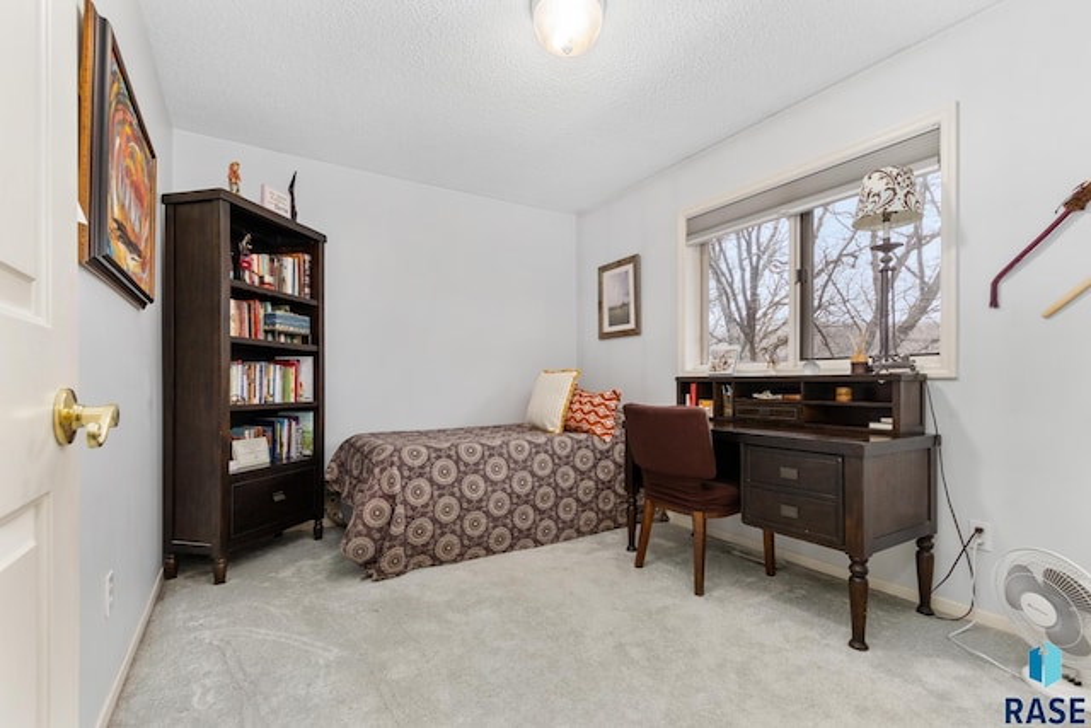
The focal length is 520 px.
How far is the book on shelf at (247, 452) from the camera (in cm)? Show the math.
Edges: (245, 427), (245, 471)
True size ≈ 22.9 cm
Size in the image = 471 - 427 = 44 px
Depth = focal length × true size / size in the image = 520 × 22.9 / 44 = 270.6 cm
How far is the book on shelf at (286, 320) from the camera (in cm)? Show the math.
Edges: (262, 318), (311, 325)
True size ≈ 27.8 cm
Size in the image = √((311 - 262)² + (325 - 318)²) = 49 px
Depth = focal length × true size / size in the image = 520 × 27.8 / 49 = 295.0 cm
